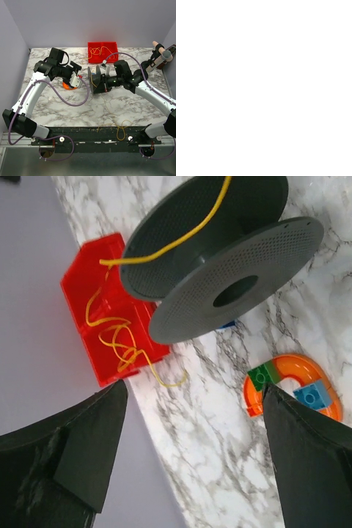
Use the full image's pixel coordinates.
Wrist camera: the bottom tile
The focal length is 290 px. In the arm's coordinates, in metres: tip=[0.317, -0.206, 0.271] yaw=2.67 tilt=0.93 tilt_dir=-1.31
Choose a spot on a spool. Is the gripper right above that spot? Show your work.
Spool: at (278, 249)
Going straight down, the gripper lands at: (346, 332)
Gap right in the picture ≈ -0.029 m
Gap up in the picture ≈ 0.083 m
Picture right, in the arm's axes = (cos(yaw), sin(yaw)) = (cos(2.67), sin(2.67)) = (-0.891, 0.454)
Picture up, in the arm's axes = (-sin(yaw), cos(yaw)) = (-0.454, -0.891)
Move = gap right * picture right + gap up * picture up = -0.029 * (-0.891, 0.454) + 0.083 * (-0.454, -0.891) = (-0.012, -0.087) m
Goal = tip + move = (0.317, -0.206) + (-0.012, -0.087) = (0.305, -0.293) m
Distance to move = sqrt((-0.012)^2 + (-0.087)^2) = 0.088 m
Lined up (within 0.02 m)? 0.088 >= 0.02, so no
